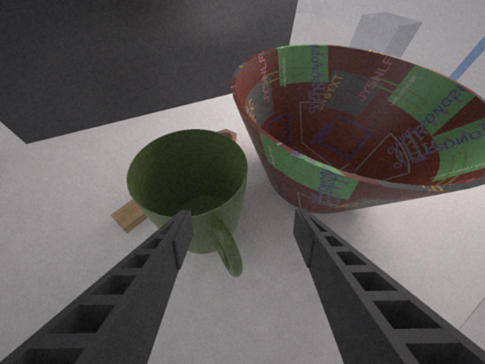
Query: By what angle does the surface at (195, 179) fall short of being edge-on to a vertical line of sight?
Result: 6 deg.
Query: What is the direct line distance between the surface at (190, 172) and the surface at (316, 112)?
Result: 232 millimetres.
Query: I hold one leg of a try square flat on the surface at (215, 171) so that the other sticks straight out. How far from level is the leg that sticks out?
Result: 4 deg.
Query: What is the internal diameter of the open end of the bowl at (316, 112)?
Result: 249 millimetres.
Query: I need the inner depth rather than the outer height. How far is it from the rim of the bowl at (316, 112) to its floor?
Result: 133 millimetres.
